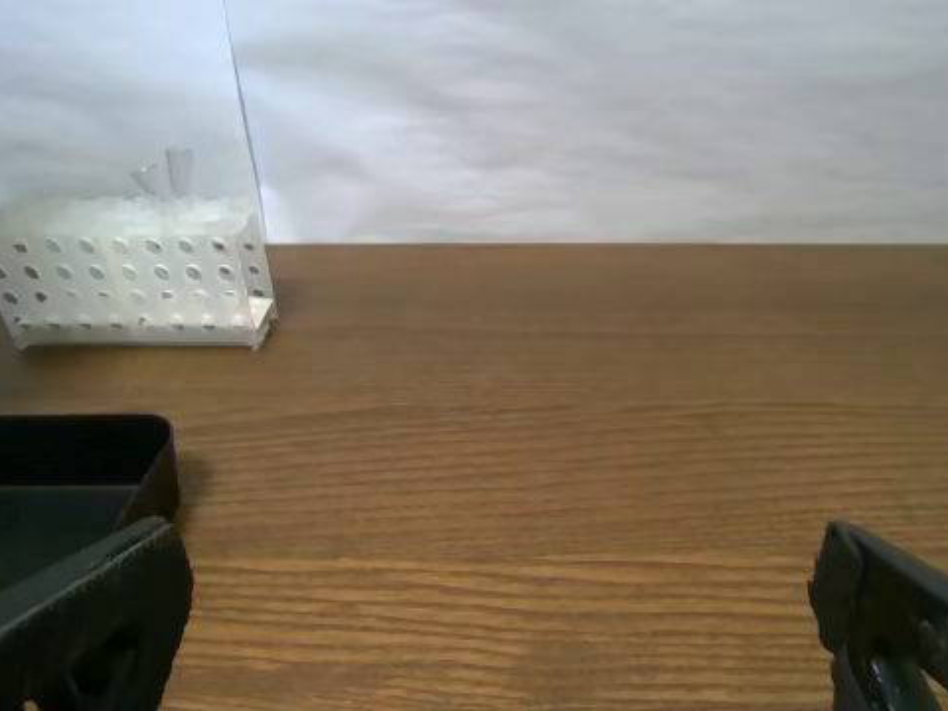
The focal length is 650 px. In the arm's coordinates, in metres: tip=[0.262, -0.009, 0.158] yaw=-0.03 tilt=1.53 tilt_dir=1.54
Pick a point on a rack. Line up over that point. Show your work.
Rack: at (123, 279)
Where the gripper would land: below the picture
Error right in the picture ≈ -0.265 m
Error up in the picture ≈ 0.337 m
Picture right, in the arm's axes = (cos(yaw), sin(yaw)) = (cos(-0.03), sin(-0.03)) = (1.000, -0.030)
Picture up, in the arm's axes = (-sin(yaw), cos(yaw)) = (0.030, 1.000)
Move = error right × picture right + error up × picture up = -0.265 × (1.000, -0.030) + 0.337 × (0.030, 1.000) = (-0.255, 0.345) m
New position = tip + move = (0.262, -0.009) + (-0.255, 0.345) = (0.007, 0.336) m
Length of the move = √((-0.255)² + 0.345²) = 0.429 m
Lined up before moving (within 0.02 m)? 0.429 ≥ 0.02, so no
